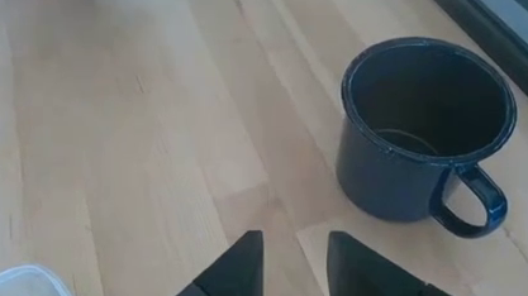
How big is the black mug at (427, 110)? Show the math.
Actual size ≈ 12.4 cm
Opposite edges: (416, 220), (435, 39)
Apparent size = √((435 − 416)² + (220 − 39)²) = 182 px
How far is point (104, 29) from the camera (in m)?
0.423
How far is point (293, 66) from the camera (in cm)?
38.8
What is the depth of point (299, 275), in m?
0.287
